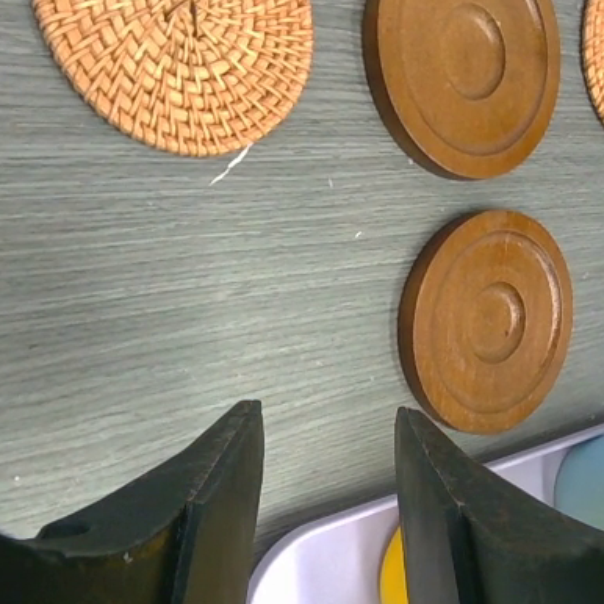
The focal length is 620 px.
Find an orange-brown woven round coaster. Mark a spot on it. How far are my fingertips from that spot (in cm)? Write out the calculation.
Where the fingertips would meet: at (326, 416), depth: about 14.9 cm
Orange-brown woven round coaster: at (190, 58), depth: about 20.7 cm
Ahead = object depth - fingertip depth = 20.7 - 14.9 = 5.8 cm
Right of the fingertips: about -4.7 cm
Down from the fingertips: about -11.5 cm
Total distance = sqrt(ahead^2 + right^2 + down^2) = sqrt(5.8^2 + (-4.7)^2 + (-11.5)^2) = 13.7 cm
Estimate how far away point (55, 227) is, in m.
0.20
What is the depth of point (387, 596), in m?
0.28
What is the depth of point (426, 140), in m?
0.26
